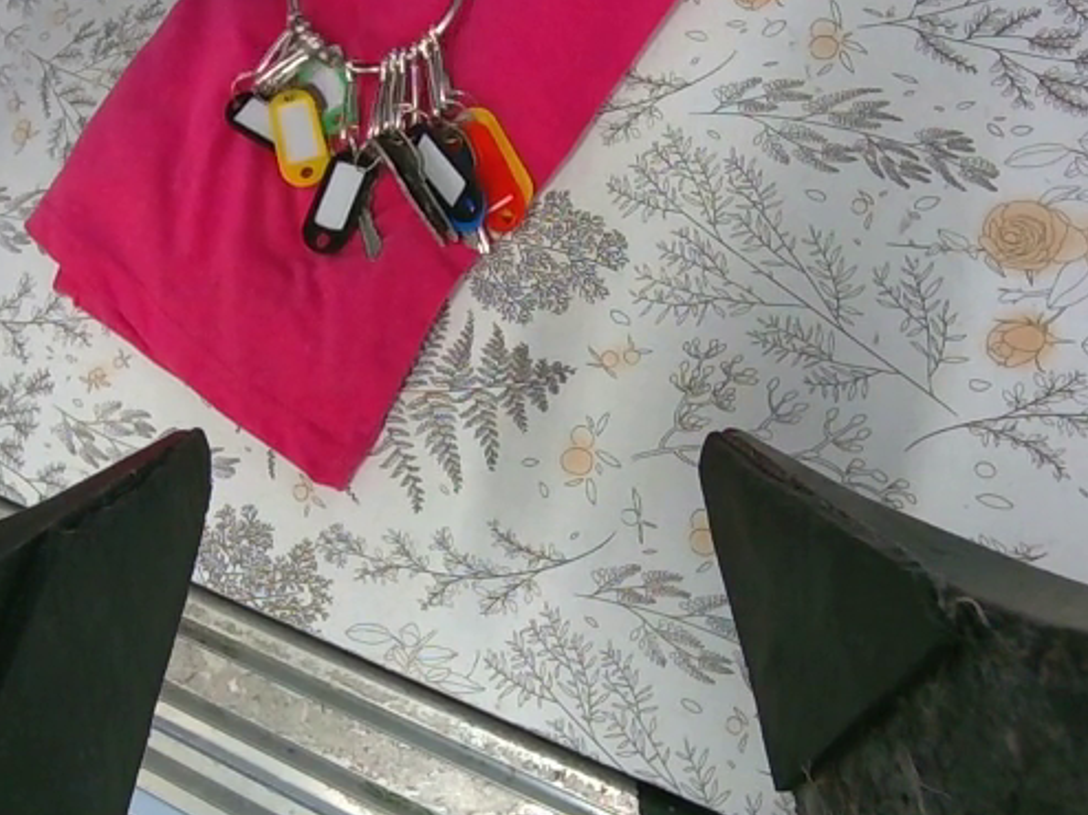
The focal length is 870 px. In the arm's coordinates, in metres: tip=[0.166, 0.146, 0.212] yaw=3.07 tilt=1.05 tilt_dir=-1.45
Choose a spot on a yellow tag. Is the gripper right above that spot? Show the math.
Yellow tag: pixel (300, 139)
Spot straight below the gripper: (625, 463)
Gap right in the picture ≈ -0.134 m
Gap up in the picture ≈ 0.142 m
Picture right, in the arm's axes = (cos(yaw), sin(yaw)) = (cos(3.07), sin(3.07)) = (-0.997, 0.072)
Picture up, in the arm's axes = (-sin(yaw), cos(yaw)) = (-0.072, -0.997)
Move = gap right × picture right + gap up × picture up = -0.134 × (-0.997, 0.072) + 0.142 × (-0.072, -0.997) = (0.123, -0.151) m
New position = tip + move = (0.166, 0.146) + (0.123, -0.151) = (0.289, -0.005) m
Length of the move = √(0.123² + (-0.151)²) = 0.195 m
Lined up (within 0.02 m)? 0.195 ≥ 0.02, so no
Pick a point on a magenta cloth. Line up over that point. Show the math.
Magenta cloth: pixel (168, 221)
Spot straight below the gripper: (625, 463)
Gap right in the picture ≈ -0.203 m
Gap up in the picture ≈ 0.111 m
Picture right, in the arm's axes = (cos(yaw), sin(yaw)) = (cos(3.07), sin(3.07)) = (-0.997, 0.072)
Picture up, in the arm's axes = (-sin(yaw), cos(yaw)) = (-0.072, -0.997)
Move = gap right × picture right + gap up × picture up = -0.203 × (-0.997, 0.072) + 0.111 × (-0.072, -0.997) = (0.194, -0.125) m
New position = tip + move = (0.166, 0.146) + (0.194, -0.125) = (0.360, 0.021) m
Length of the move = √(0.194² + (-0.125)²) = 0.231 m
Lined up already (within 0.02 m)? 0.231 ≥ 0.02, so no
